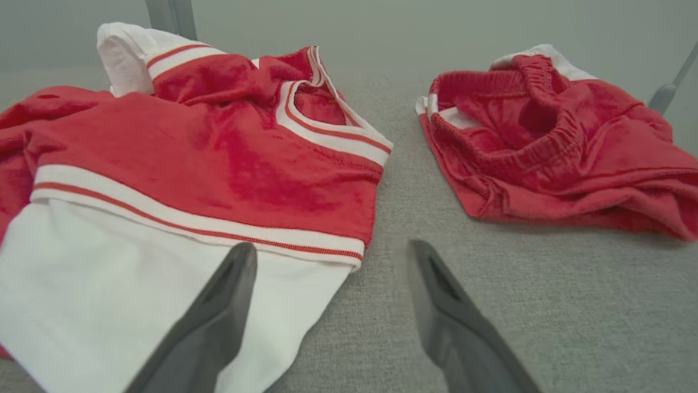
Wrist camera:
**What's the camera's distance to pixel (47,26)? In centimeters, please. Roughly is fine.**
roughly 56 centimetres

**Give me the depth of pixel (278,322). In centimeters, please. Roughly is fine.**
roughly 16 centimetres

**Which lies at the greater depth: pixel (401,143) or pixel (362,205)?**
pixel (401,143)

